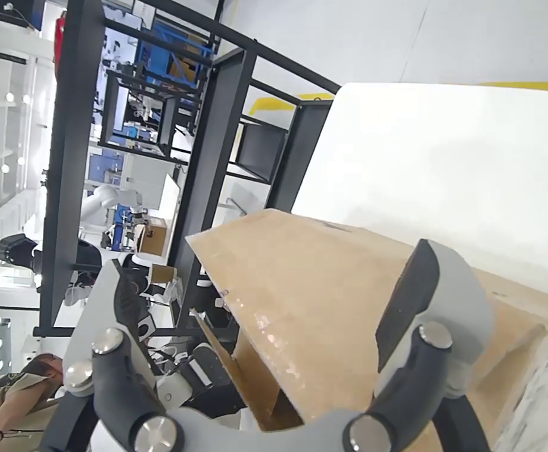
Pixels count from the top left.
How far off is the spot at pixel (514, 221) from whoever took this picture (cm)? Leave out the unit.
27.0
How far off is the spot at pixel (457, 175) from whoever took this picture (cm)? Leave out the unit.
32.7
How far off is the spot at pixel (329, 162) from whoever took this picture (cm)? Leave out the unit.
55.7
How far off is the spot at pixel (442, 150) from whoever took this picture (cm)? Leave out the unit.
34.5
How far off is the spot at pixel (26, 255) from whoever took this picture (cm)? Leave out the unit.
149.9
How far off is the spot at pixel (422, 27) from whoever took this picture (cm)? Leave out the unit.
112.3
